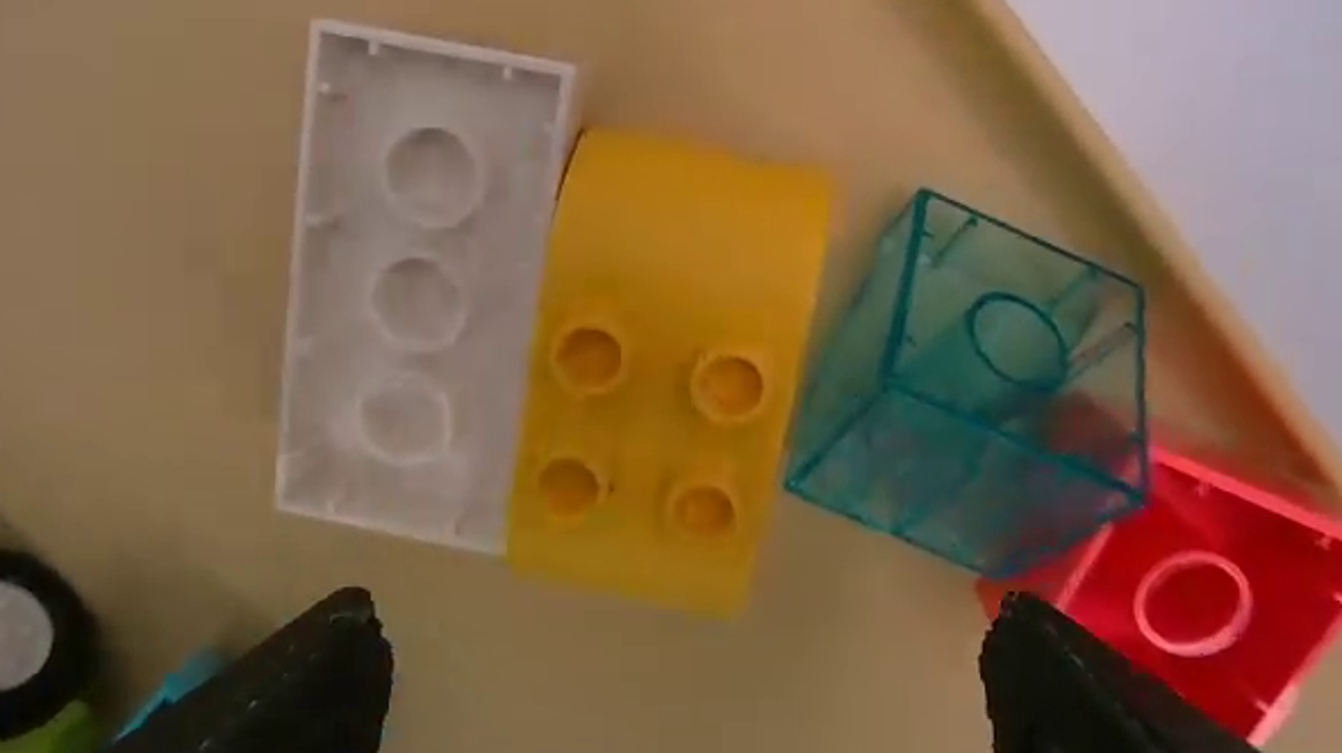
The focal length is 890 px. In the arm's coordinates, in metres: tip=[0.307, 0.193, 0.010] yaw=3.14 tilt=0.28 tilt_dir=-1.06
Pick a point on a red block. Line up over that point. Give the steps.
Red block: pixel (1208, 594)
Where the gripper would land: (697, 575)
Gap right in the image ≈ 0.061 m
Gap up in the image ≈ -0.001 m
Image right, in the arm's axes = (cos(yaw), sin(yaw)) = (cos(3.14), sin(3.14)) = (-1.000, 0.002)
Image up, in the arm's axes = (-sin(yaw), cos(yaw)) = (-0.002, -1.000)
Move = gap right × image right + gap up × image up = 0.061 × (-1.000, 0.002) + (-0.001) × (-0.002, -1.000) = (-0.061, 0.001) m
Goal = tip + move = (0.307, 0.193) + (-0.061, 0.001) = (0.246, 0.194) m
Distance to move = √((-0.061)² + 0.001²) = 0.061 m
Already lined up (within 0.02 m)? 0.061 ≥ 0.02, so no
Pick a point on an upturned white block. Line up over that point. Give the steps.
Upturned white block: pixel (421, 287)
Where the gripper would land: (697, 575)
Gap right in the image ≈ -0.035 m
Gap up in the image ≈ 0.035 m
Image right, in the arm's axes = (cos(yaw), sin(yaw)) = (cos(3.14), sin(3.14)) = (-1.000, 0.002)
Image up, in the arm's axes = (-sin(yaw), cos(yaw)) = (-0.002, -1.000)
Move = gap right × image right + gap up × image up = -0.035 × (-1.000, 0.002) + 0.035 × (-0.002, -1.000) = (0.035, -0.035) m
Goal = tip + move = (0.307, 0.193) + (0.035, -0.035) = (0.342, 0.158) m
Distance to move = √(0.035² + (-0.035)²) = 0.049 m
Already lined up (within 0.02 m)? 0.049 ≥ 0.02, so no
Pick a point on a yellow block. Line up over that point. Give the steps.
Yellow block: pixel (665, 376)
Where the gripper would land: (697, 575)
Gap right in the image ≈ -0.004 m
Gap up in the image ≈ 0.026 m
Image right, in the arm's axes = (cos(yaw), sin(yaw)) = (cos(3.14), sin(3.14)) = (-1.000, 0.002)
Image up, in the arm's axes = (-sin(yaw), cos(yaw)) = (-0.002, -1.000)
Move = gap right × image right + gap up × image up = -0.004 × (-1.000, 0.002) + 0.026 × (-0.002, -1.000) = (0.004, -0.026) m
Goal = tip + move = (0.307, 0.193) + (0.004, -0.026) = (0.311, 0.167) m
Distance to move = √(0.004² + (-0.026)²) = 0.026 m
Already lined up (within 0.02 m)? 0.026 ≥ 0.02, so no
